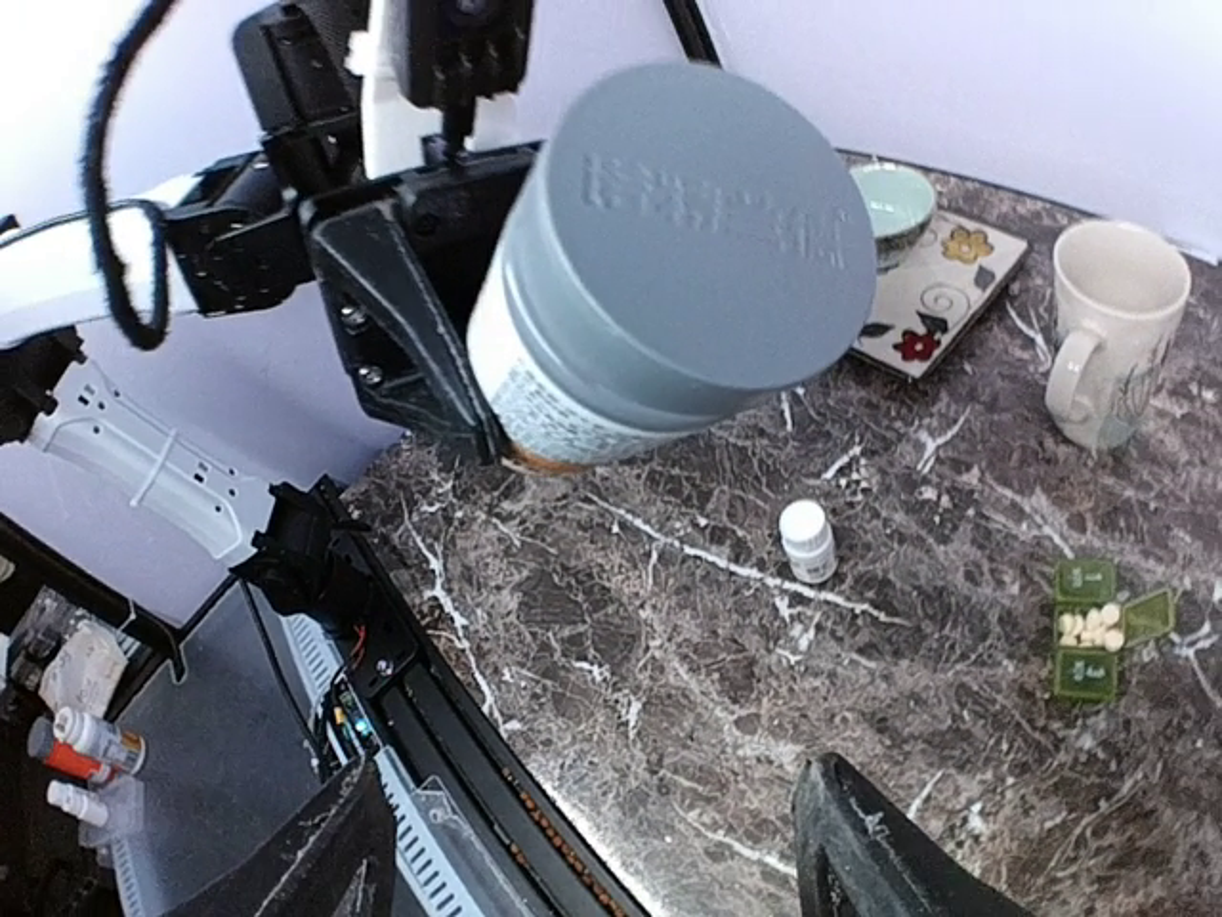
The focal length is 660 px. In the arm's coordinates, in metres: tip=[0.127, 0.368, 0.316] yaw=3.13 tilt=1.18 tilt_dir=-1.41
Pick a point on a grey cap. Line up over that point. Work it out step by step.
Grey cap: pixel (690, 239)
Where the gripper would land: (804, 871)
Offset right in the image ≈ 0.035 m (measured parallel to the ground, though from here the point appears left of the landing spot)
Offset up in the image ≈ 0.051 m
Image right, in the arm's axes = (cos(yaw), sin(yaw)) = (cos(3.13), sin(3.13)) = (-1.000, 0.012)
Image up, in the arm's axes = (-sin(yaw), cos(yaw)) = (-0.012, -1.000)
Move = offset right × image right + offset up × image up = 0.035 × (-1.000, 0.012) + 0.051 × (-0.012, -1.000) = (-0.036, -0.051) m
New position = tip + move = (0.127, 0.368) + (-0.036, -0.051) = (0.091, 0.317) m
Distance to move = √((-0.036)² + (-0.051)²) = 0.062 m
Already lined up (within 0.02 m)? 0.062 ≥ 0.02, so no
